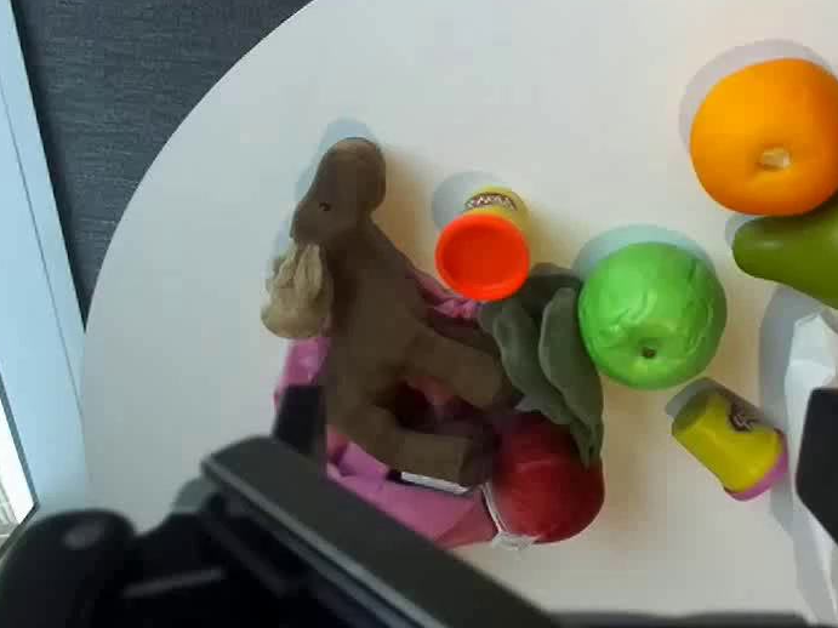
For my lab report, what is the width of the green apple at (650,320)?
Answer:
7.5 centimeters
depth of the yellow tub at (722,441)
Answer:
52.8 centimeters
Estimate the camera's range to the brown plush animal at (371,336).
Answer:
51.1 centimeters
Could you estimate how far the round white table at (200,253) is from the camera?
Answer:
59.1 centimeters
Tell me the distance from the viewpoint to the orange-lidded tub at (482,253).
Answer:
48.4 centimeters
